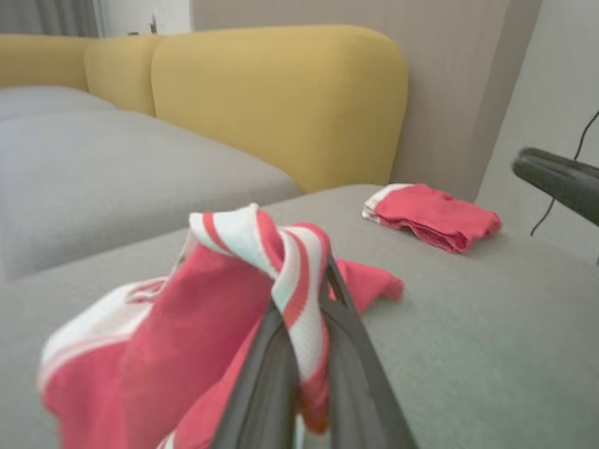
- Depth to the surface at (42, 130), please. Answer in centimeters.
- 88.8 cm
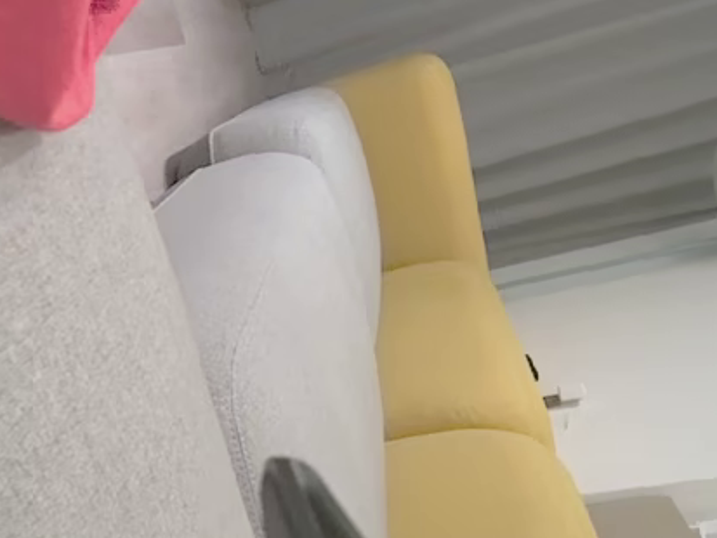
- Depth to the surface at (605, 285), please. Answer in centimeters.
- 345.1 cm
